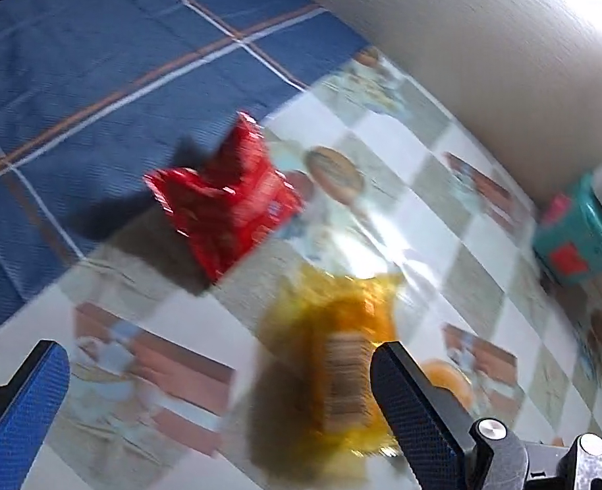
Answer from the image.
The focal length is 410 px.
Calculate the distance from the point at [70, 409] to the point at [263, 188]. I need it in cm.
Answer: 15.5 centimeters
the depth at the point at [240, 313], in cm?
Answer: 22.2 centimeters
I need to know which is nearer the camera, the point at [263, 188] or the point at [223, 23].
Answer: the point at [263, 188]
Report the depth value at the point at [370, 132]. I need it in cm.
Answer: 33.2 centimeters
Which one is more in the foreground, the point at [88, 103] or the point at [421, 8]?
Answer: the point at [88, 103]
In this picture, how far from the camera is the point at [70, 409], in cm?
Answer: 16.4 centimeters
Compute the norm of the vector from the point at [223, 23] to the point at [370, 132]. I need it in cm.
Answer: 16.5 centimeters
